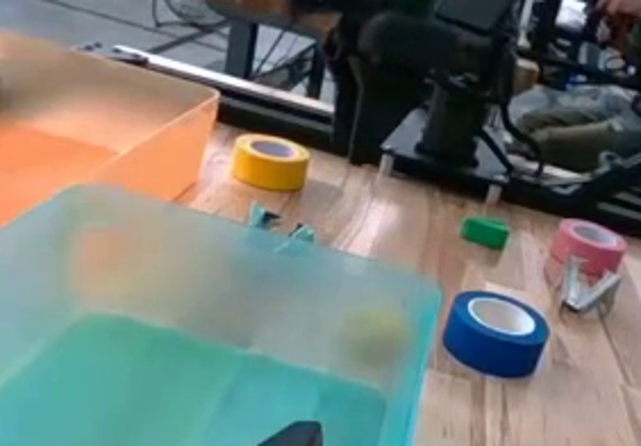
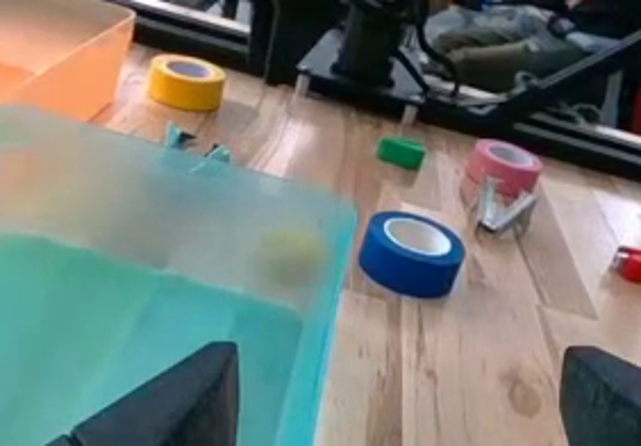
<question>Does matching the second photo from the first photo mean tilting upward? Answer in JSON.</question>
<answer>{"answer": "no"}</answer>
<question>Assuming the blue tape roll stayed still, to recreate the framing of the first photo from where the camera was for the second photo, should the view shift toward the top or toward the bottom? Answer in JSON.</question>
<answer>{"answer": "toward the top"}</answer>
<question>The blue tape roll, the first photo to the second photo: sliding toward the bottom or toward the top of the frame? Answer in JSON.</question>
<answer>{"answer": "toward the top"}</answer>
